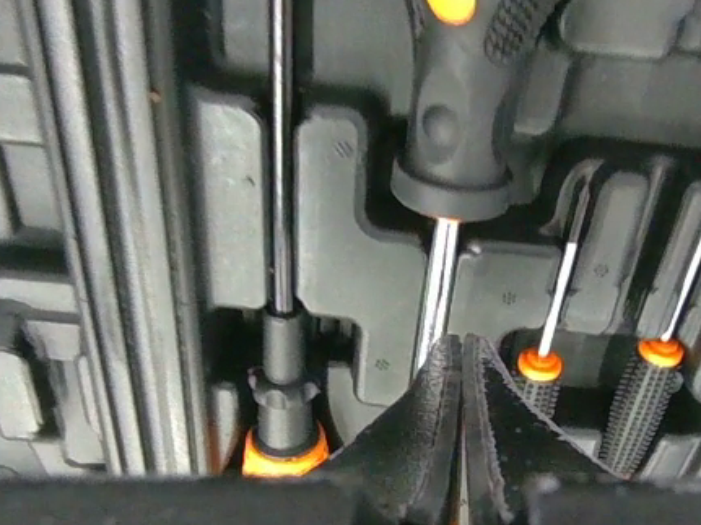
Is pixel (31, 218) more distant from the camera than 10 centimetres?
Yes.
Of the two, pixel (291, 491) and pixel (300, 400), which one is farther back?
pixel (300, 400)
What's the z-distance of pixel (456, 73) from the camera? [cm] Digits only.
12.8
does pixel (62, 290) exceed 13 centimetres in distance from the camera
Yes.
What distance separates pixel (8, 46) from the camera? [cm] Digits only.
14.7
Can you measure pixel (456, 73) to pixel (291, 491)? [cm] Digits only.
10.7
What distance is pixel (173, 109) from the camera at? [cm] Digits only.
14.3
